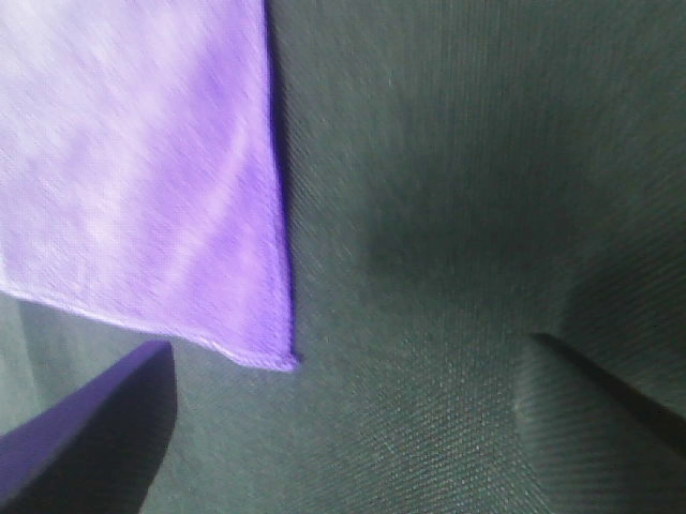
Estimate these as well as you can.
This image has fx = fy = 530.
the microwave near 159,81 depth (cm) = microwave not found
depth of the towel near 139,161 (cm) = 20.6
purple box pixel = no purple box in this image
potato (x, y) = not in this picture
